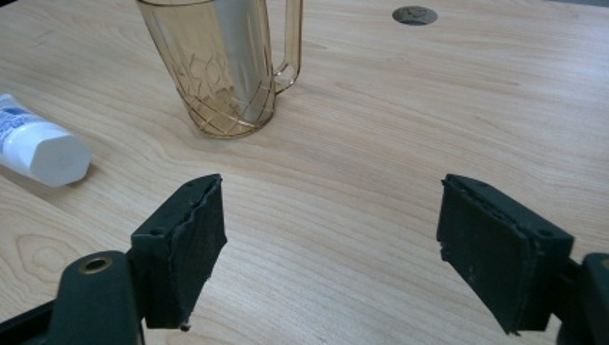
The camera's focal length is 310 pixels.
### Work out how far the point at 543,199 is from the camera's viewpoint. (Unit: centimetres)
18.9 centimetres

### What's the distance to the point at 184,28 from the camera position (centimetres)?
17.7 centimetres

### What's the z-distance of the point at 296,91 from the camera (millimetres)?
274 millimetres

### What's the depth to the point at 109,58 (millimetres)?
336 millimetres

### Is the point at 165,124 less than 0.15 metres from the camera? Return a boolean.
false

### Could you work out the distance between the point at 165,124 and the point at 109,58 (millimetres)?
151 millimetres

